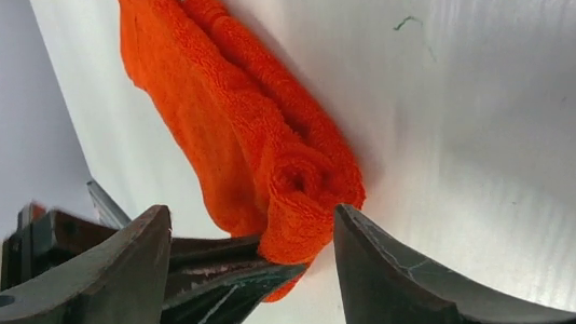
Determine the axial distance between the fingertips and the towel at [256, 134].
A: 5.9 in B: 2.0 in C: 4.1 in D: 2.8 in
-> B
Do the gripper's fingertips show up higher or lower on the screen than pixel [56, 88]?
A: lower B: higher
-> A
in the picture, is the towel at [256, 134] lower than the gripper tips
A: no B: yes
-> A
